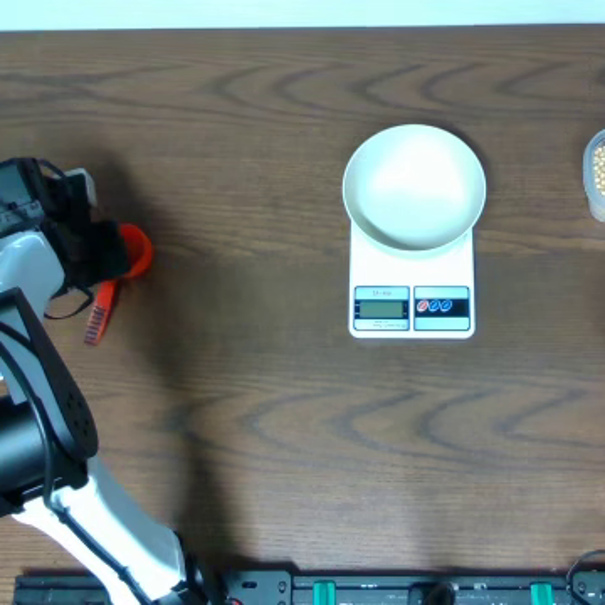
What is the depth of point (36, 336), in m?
0.512
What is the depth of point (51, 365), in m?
0.520
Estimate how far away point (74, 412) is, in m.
0.530
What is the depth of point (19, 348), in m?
0.503
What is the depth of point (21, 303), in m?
0.509
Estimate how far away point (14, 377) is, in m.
0.501
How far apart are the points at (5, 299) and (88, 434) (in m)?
0.108
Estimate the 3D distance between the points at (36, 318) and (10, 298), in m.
0.024
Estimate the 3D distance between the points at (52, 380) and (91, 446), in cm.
5.8
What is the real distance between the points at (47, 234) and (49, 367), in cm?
22.9
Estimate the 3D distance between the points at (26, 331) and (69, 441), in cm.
7.7
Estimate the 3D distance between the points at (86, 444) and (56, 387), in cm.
4.6
